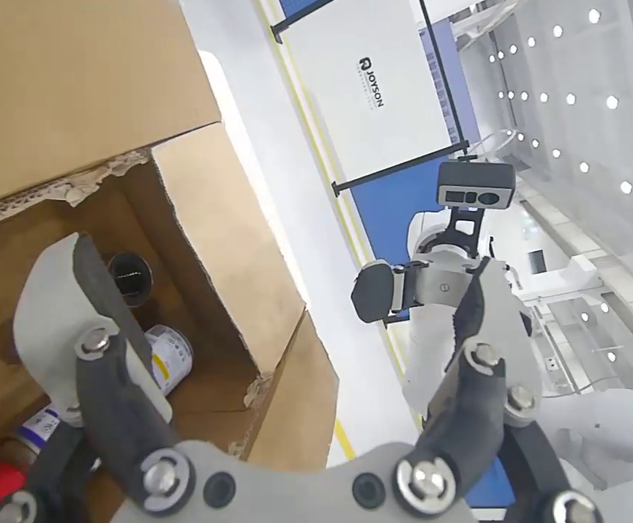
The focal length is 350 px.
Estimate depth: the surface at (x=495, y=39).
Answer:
about 601.0 cm
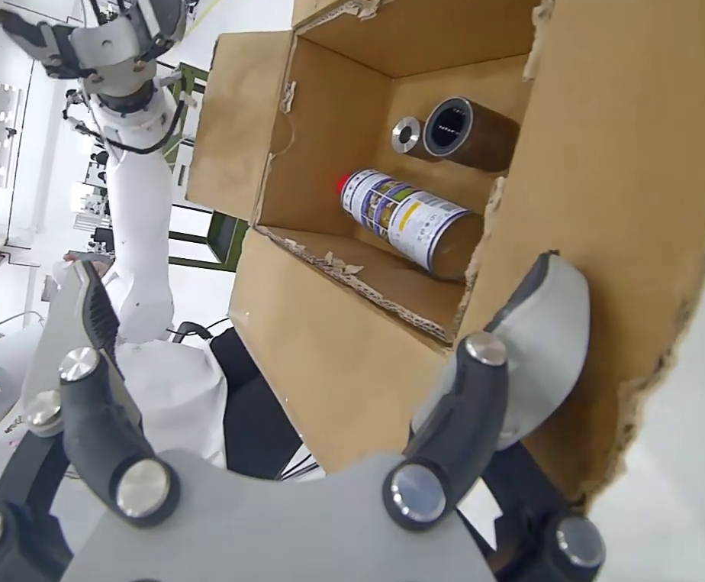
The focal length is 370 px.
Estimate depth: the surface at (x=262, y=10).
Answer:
about 259.5 cm
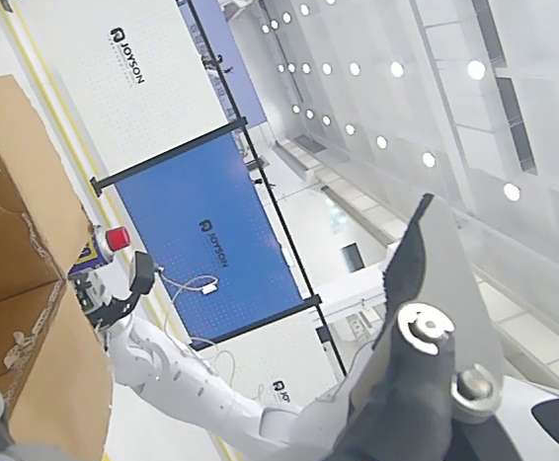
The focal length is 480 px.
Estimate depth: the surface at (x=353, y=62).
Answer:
about 736.6 cm
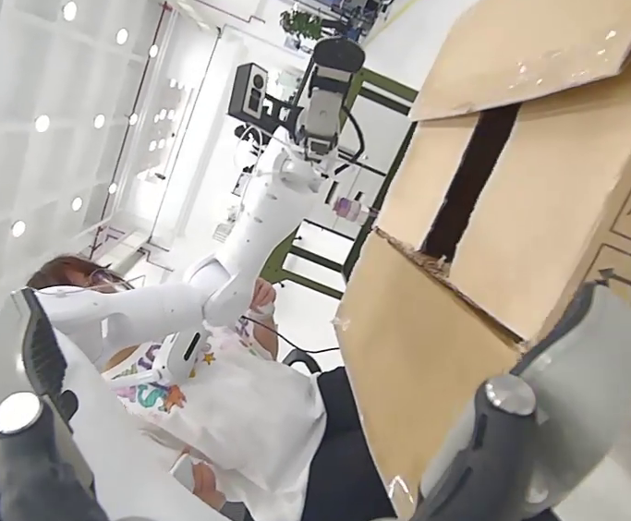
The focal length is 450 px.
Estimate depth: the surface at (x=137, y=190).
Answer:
about 723.3 cm
